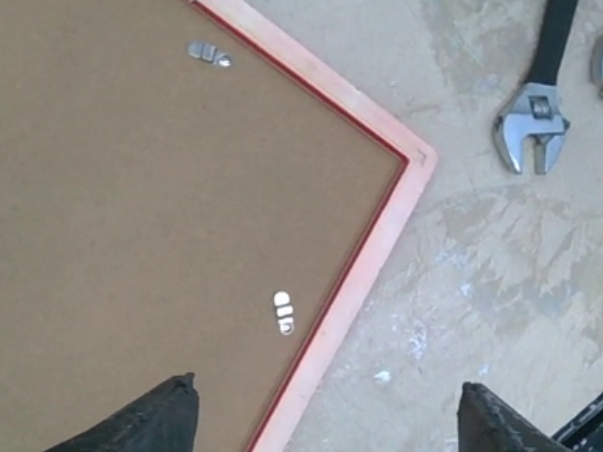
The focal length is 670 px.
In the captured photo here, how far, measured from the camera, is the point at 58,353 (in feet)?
1.05

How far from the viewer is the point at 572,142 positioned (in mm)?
443

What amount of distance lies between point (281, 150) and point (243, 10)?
0.07m

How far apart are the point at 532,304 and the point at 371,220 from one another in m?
0.13

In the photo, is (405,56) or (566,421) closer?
(405,56)

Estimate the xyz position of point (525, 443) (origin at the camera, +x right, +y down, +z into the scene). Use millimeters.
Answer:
(35, 34, 99)

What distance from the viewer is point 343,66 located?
1.276 ft

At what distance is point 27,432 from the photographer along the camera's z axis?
31.5 centimetres

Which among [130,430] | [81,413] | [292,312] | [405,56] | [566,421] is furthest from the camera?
[566,421]

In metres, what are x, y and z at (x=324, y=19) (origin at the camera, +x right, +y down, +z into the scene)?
(0.014, -0.115, 0.387)

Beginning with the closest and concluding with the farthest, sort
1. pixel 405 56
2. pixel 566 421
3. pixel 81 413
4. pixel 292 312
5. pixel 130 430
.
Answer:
pixel 130 430, pixel 81 413, pixel 292 312, pixel 405 56, pixel 566 421

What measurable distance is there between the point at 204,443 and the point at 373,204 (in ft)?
0.52

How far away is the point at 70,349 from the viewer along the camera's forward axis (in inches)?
12.72

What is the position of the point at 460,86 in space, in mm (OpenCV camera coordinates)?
(99, -86, 414)

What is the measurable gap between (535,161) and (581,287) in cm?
9.3

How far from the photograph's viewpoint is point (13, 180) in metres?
0.32

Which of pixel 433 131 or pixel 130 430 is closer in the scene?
pixel 130 430

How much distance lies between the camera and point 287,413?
0.36 meters

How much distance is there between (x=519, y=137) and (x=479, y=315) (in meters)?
0.11

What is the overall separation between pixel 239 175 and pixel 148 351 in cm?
10.1

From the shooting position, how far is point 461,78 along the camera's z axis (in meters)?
0.41

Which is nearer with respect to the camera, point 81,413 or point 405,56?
point 81,413

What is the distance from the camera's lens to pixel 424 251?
0.40 m
